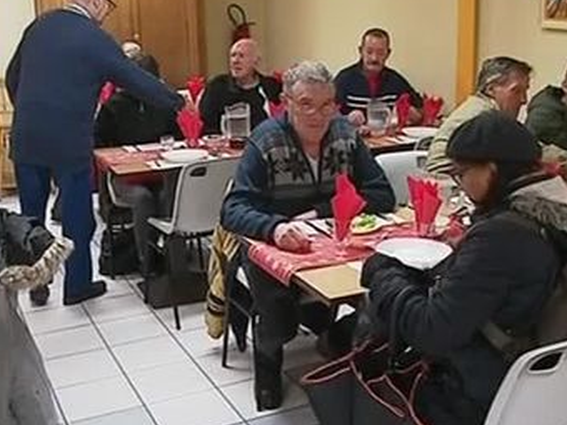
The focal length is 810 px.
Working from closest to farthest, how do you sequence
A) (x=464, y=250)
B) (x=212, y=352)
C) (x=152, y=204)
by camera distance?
1. (x=464, y=250)
2. (x=212, y=352)
3. (x=152, y=204)

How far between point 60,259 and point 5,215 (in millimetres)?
293

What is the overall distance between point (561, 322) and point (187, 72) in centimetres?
506

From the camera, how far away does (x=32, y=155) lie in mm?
3787

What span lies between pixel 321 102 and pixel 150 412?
1.25 metres

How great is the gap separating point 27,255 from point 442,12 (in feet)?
10.4

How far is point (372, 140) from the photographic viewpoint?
412cm

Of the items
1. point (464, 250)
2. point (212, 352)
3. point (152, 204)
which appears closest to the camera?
point (464, 250)

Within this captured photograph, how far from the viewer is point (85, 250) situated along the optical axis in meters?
3.90

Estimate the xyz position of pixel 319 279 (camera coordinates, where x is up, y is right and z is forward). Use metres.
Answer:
(-0.18, 0.10, 2.20)

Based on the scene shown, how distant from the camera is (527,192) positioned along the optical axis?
172cm

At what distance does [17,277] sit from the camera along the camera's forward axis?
2.17 metres

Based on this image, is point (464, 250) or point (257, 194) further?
point (257, 194)

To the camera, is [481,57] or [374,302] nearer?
[374,302]

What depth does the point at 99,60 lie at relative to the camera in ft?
12.2

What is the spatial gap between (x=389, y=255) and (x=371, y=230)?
20.3 inches

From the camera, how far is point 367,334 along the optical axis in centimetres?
219

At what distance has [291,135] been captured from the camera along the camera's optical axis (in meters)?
2.80

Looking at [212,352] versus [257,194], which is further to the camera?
[212,352]

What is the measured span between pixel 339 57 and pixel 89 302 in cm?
282

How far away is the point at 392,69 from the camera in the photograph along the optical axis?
5.13 metres

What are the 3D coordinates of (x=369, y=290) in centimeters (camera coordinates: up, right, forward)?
(-19, 21, 198)

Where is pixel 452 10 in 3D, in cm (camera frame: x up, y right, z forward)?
(116, 97, 458)
